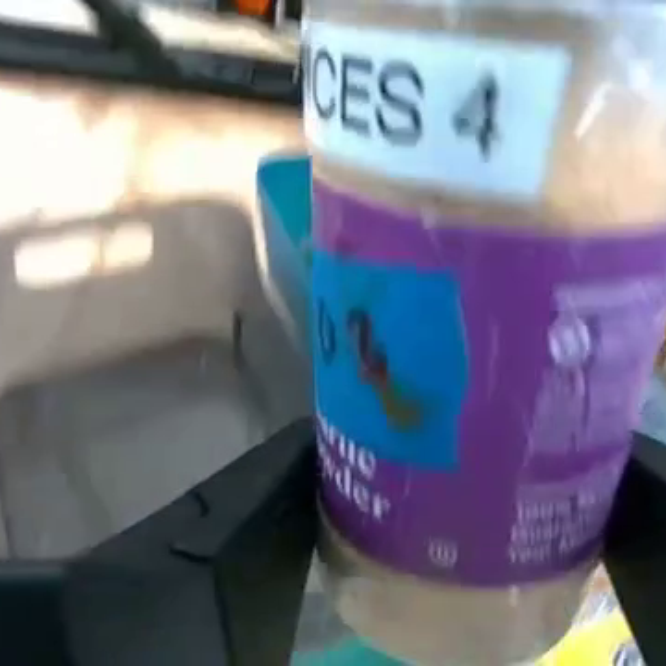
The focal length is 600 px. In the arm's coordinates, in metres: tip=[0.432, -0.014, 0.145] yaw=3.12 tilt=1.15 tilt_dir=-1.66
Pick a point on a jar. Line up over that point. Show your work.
Jar: at (517, 119)
Going straight down, the gripper lands: below the picture
Error right in the picture ≈ -0.009 m
Error up in the picture ≈ -0.010 m (as if seen from straight overhead; perspective puts the point's pixel above the landing spot)
Picture right, in the arm's axes = (cos(yaw), sin(yaw)) = (cos(3.12), sin(3.12)) = (-1.000, 0.022)
Picture up, in the arm's axes = (-sin(yaw), cos(yaw)) = (-0.022, -1.000)
Move = error right * picture right + error up * picture up = -0.009 * (-1.000, 0.022) + (-0.010) * (-0.022, -1.000) = (0.009, 0.010) m
Target = tip + move = (0.432, -0.014) + (0.009, 0.010) = (0.441, -0.004) m
Length of the move = sqrt(0.009^2 + 0.010^2) = 0.013 m
Already lined up (within 0.02 m)? 0.013 < 0.02, so yes
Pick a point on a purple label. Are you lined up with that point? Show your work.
Purple label: at (487, 326)
Going straight down, the gripper lands: below the picture
Error right in the picture ≈ -0.008 m
Error up in the picture ≈ -0.018 m (as if seen from straight overhead; perspective puts the point's pixel above the landing spot)
Picture right, in the arm's axes = (cos(yaw), sin(yaw)) = (cos(3.12), sin(3.12)) = (-1.000, 0.022)
Picture up, in the arm's axes = (-sin(yaw), cos(yaw)) = (-0.022, -1.000)
Move = error right * picture right + error up * picture up = -0.008 * (-1.000, 0.022) + (-0.018) * (-0.022, -1.000) = (0.008, 0.018) m
Target = tip + move = (0.432, -0.014) + (0.008, 0.018) = (0.440, 0.004) m
Length of the move = sqrt(0.008^2 + 0.018^2) = 0.01970 m
Lined up (within 0.02 m)? 0.01970 < 0.02, so yes
